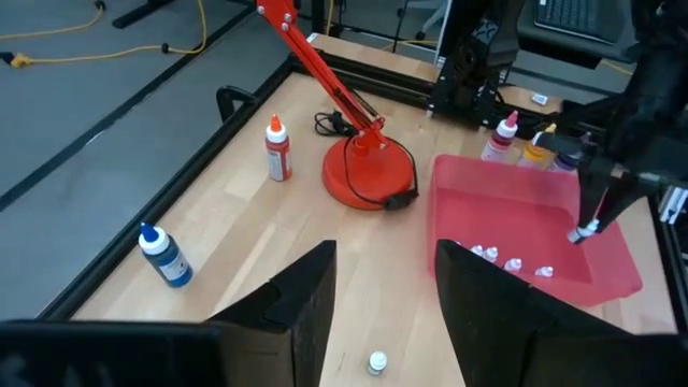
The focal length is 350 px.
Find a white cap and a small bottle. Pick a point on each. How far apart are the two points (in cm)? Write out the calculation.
White cap: pixel (378, 358), depth ≈ 37.7 cm
Small bottle: pixel (163, 254), depth ≈ 38.4 cm
Difference across the image ≈ 26.3 cm
Depth difference = 38.4 - 37.7 = 0.7 cm
Distance = √(difference across the image² + depth difference²) = √(26.3² + 0.7²) = 26.3 cm
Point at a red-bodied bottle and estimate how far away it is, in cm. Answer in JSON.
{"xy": [500, 141], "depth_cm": 55.4}
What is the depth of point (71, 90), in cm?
184.5
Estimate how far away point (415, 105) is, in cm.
70.9
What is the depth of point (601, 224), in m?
0.42
